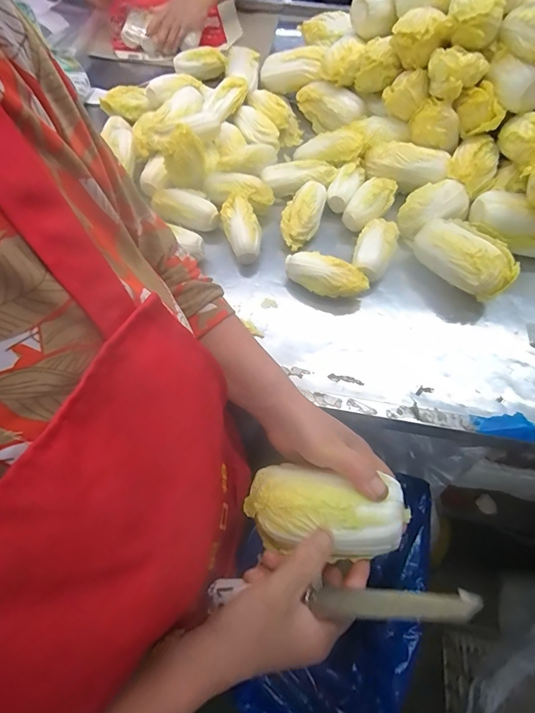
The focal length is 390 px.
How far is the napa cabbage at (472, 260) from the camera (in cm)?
56.2
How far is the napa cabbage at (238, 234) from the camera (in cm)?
59.1
